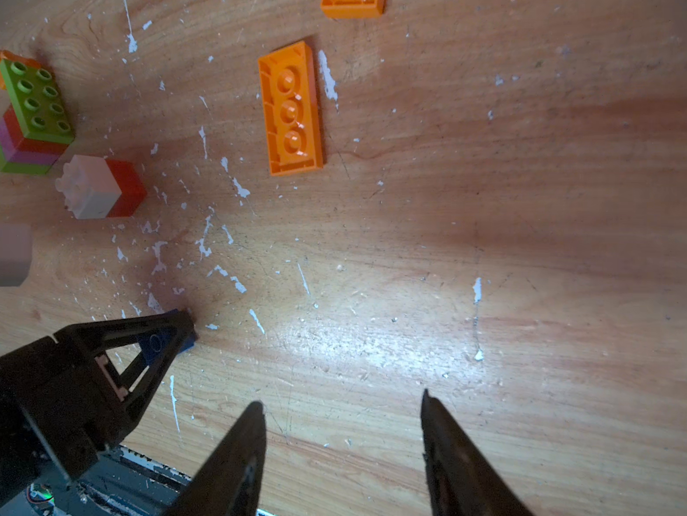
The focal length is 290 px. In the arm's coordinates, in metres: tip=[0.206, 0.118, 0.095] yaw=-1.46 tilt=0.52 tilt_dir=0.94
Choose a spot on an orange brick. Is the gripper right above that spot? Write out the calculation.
Orange brick: pixel (287, 67)
Going straight down, the gripper lands at: (402, 324)
Offset right in the picture ≈ -0.068 m
Offset up in the picture ≈ 0.138 m
Picture right, in the arm's axes = (cos(yaw), sin(yaw)) = (cos(-1.46), sin(-1.46)) = (0.111, -0.994)
Picture up, in the arm's axes = (-sin(yaw), cos(yaw)) = (0.994, 0.111)
Move = offset right * picture right + offset up * picture up = -0.068 * (0.111, -0.994) + 0.138 * (0.994, 0.111) = (0.130, 0.083) m
Goal = tip + move = (0.206, 0.118) + (0.130, 0.083) = (0.336, 0.201) m
Distance to move = sqrt(0.130^2 + 0.083^2) = 0.154 m
Lined up (within 0.02 m)? 0.154 >= 0.02, so no
